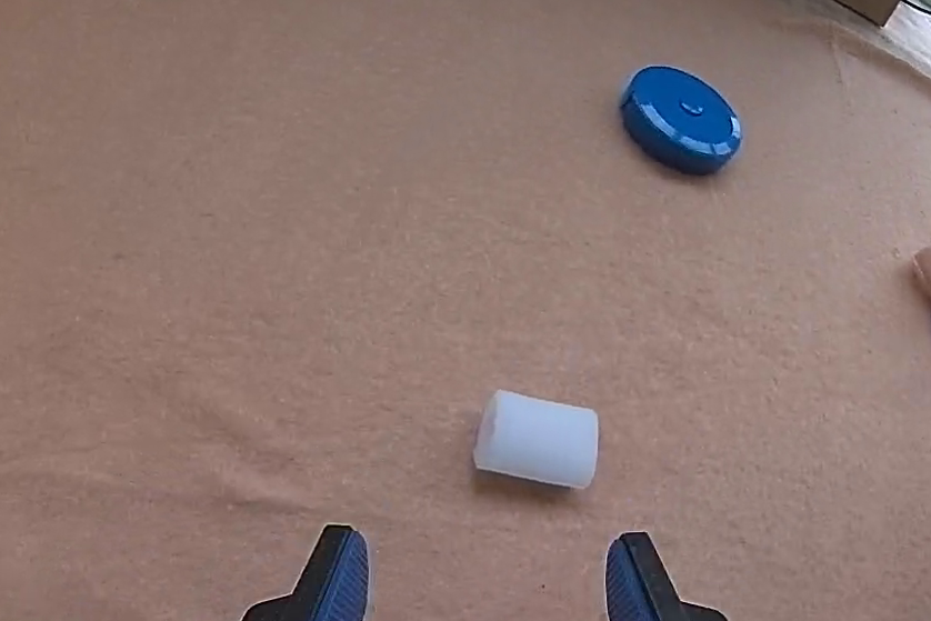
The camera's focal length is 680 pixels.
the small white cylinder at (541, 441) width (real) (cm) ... 2
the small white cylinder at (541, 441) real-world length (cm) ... 3
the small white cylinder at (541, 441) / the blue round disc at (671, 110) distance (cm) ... 15
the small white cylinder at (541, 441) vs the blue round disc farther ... blue round disc
